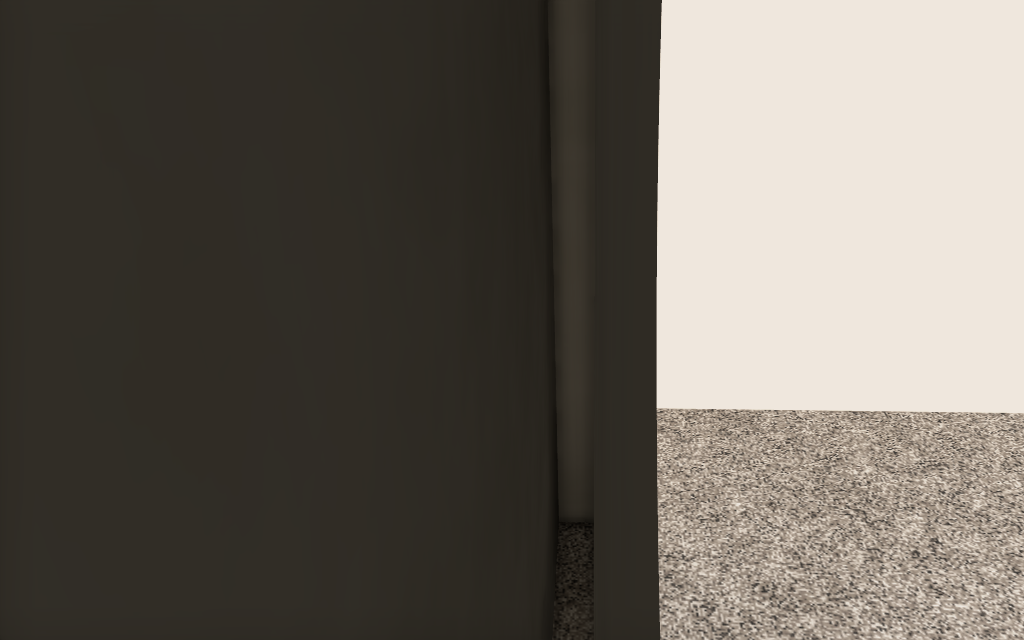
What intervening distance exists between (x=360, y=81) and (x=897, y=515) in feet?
7.88

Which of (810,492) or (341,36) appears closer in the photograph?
(341,36)

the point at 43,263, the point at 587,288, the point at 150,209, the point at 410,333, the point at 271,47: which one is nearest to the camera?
the point at 43,263

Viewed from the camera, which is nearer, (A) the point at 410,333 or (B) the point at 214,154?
(B) the point at 214,154

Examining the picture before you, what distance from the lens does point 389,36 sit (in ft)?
1.31

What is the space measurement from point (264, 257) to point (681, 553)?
2.18 metres

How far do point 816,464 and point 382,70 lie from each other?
247.2cm

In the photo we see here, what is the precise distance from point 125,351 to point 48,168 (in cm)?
4.2

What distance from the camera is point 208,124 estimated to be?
213 mm

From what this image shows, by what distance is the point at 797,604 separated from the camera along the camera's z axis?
2.08 m

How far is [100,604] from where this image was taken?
16.6 cm

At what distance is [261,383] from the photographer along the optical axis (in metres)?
0.25

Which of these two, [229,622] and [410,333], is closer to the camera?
[229,622]

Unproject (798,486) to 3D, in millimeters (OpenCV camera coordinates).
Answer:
(859, 499, 2483)

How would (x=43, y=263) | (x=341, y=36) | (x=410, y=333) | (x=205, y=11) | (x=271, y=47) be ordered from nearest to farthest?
(x=43, y=263)
(x=205, y=11)
(x=271, y=47)
(x=341, y=36)
(x=410, y=333)

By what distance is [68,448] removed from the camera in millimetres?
156

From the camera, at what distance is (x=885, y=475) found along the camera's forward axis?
2.51 metres

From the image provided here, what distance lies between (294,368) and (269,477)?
1.51 inches

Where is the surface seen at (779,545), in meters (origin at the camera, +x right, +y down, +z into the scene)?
(0.731, 0.617, 2.265)

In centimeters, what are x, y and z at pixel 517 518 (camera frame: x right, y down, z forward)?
(0.7, 25.9, 108.1)

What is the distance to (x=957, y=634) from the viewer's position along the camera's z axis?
1974mm

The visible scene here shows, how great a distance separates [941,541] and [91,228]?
8.243 ft

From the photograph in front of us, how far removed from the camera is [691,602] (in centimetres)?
209.8
